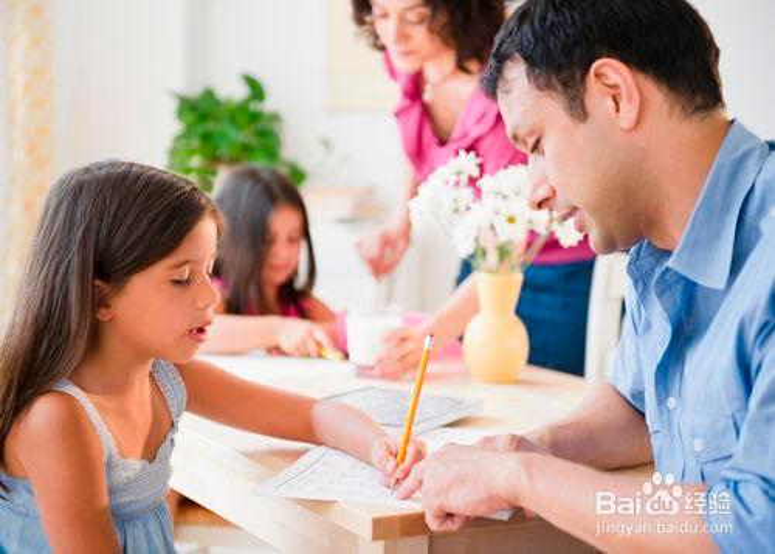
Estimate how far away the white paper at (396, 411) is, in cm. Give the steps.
Edges: (327, 397), (466, 417)
Real size ~ 19.1 cm
Size in the image = sqrt((466 - 327)**2 + (417 - 397)**2) = 140 px
Focal length ~ 1840 px
Distance from the camera = focal length * real size / size in the image = 1840 * 19.1 / 140 = 251.0 cm
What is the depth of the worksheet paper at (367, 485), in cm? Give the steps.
Edges: (262, 486), (484, 433)
Real size ~ 27.4 cm
Size in the image = sqrt((484 - 262)**2 + (486 - 433)**2) = 228 px
Distance from the camera = focal length * real size / size in the image = 1840 * 27.4 / 228 = 221.1 cm
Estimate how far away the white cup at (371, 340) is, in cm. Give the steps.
Edges: (370, 309), (370, 367)
Real size ~ 8.6 cm
Size in the image = 367 - 309 = 58 px
Distance from the camera = focal length * real size / size in the image = 1840 * 8.6 / 58 = 272.8 cm
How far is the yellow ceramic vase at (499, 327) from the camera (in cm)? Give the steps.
Edges: (495, 272), (495, 383)
Real size ~ 16.2 cm
Size in the image = 383 - 272 = 111 px
Distance from the camera = focal length * real size / size in the image = 1840 * 16.2 / 111 = 268.5 cm
